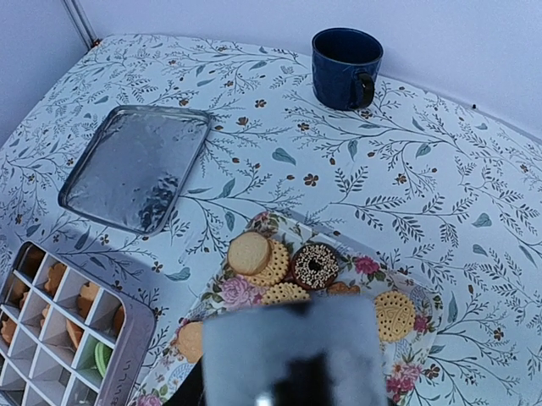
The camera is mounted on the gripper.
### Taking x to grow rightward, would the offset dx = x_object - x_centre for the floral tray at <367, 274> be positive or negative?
positive

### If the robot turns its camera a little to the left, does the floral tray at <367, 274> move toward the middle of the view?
no

